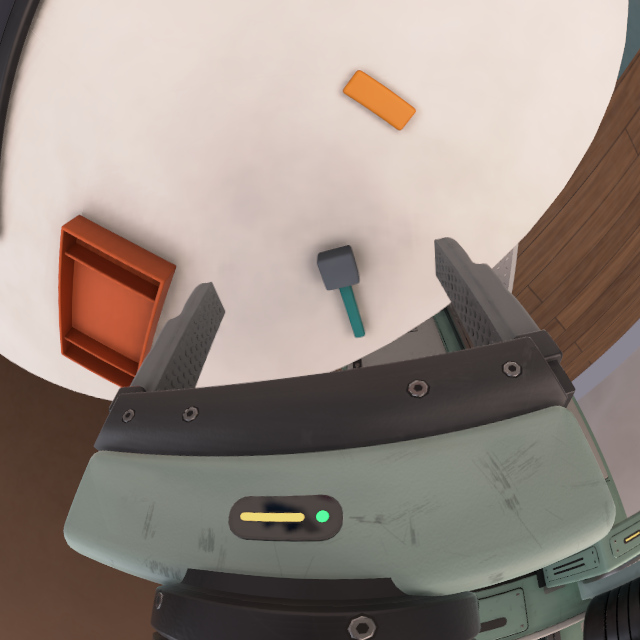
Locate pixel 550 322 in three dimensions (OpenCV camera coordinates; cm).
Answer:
(102.9, 1.1, 113.7)

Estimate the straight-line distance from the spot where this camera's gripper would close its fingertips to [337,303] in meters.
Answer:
0.07

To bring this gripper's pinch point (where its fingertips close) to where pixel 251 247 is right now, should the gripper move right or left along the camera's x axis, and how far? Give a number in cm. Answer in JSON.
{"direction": "left", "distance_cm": 4.5}

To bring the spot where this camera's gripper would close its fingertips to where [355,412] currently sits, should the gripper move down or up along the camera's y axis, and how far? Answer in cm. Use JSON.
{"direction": "down", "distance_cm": 3.9}

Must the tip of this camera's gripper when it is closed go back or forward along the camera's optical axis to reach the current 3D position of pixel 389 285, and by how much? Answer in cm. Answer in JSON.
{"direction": "forward", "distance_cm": 5.5}

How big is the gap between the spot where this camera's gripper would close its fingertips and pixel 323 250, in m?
0.05

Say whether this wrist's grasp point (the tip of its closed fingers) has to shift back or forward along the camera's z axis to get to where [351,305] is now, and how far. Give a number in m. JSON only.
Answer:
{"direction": "forward", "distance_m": 0.057}

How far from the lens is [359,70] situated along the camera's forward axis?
0.12 m

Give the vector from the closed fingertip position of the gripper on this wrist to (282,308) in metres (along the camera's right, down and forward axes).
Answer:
(-0.028, 0.013, 0.070)

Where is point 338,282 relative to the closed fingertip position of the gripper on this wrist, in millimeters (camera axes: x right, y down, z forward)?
(10, -2, 39)

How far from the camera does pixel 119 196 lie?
166mm

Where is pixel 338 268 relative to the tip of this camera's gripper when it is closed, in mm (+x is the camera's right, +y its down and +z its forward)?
(10, -9, 33)

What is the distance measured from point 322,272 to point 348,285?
18 mm

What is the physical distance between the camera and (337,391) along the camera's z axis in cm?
6.3

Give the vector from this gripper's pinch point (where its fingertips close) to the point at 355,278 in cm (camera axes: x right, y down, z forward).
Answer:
(2.0, -0.4, 3.7)

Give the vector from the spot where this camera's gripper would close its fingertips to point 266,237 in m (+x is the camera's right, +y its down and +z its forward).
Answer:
(-0.034, -0.030, 0.036)

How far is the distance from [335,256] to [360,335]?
0.223ft

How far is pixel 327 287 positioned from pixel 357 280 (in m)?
0.02

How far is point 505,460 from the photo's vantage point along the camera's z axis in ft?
0.14

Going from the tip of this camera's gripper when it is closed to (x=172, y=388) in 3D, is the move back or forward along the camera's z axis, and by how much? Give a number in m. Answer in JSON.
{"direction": "back", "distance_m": 0.046}
